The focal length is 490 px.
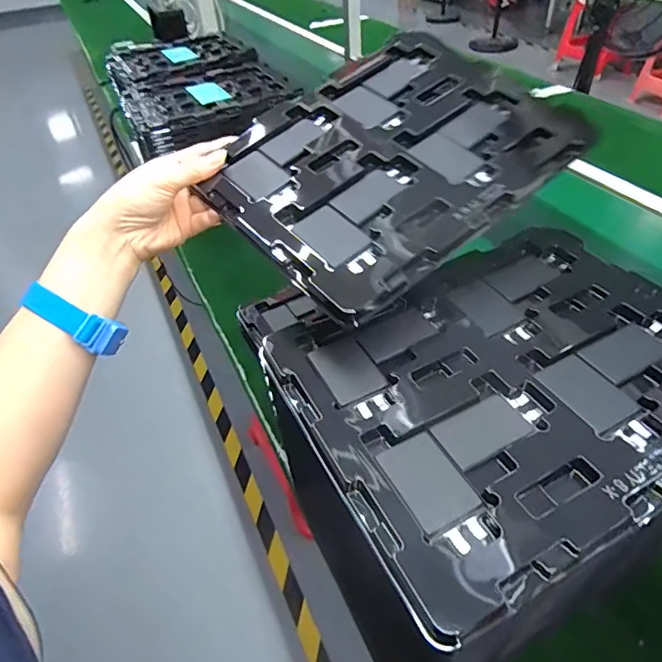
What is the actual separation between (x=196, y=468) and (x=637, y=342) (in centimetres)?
122.9

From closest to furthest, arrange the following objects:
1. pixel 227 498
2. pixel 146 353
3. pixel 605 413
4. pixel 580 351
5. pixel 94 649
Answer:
pixel 605 413 → pixel 580 351 → pixel 94 649 → pixel 227 498 → pixel 146 353

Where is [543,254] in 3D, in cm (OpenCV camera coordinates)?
(17.6, -6.4, 40.2)

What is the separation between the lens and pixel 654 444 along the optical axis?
0.272 meters

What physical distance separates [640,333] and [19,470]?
437mm

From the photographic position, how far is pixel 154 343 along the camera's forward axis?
60.49 inches

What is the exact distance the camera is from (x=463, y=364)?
1.066 ft

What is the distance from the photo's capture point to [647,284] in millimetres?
359

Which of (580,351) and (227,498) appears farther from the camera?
(227,498)

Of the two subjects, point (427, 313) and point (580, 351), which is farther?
point (427, 313)

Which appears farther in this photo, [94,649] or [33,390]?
[94,649]

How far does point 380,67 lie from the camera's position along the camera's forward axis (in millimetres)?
452

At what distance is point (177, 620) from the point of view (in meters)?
0.833

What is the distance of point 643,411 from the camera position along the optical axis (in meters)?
0.290

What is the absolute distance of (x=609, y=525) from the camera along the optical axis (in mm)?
239

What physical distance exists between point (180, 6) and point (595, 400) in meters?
1.475

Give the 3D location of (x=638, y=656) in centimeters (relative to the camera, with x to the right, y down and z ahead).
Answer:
(24.4, 25.8, 38.6)

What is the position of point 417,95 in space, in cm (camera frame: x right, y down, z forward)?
(7.6, -20.6, 42.5)

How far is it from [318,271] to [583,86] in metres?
1.282

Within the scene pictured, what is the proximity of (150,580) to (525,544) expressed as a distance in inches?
32.34

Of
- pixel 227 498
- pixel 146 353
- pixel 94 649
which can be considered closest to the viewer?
pixel 94 649

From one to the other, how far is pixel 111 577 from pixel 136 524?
0.453 feet

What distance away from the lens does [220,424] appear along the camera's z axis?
1.498m
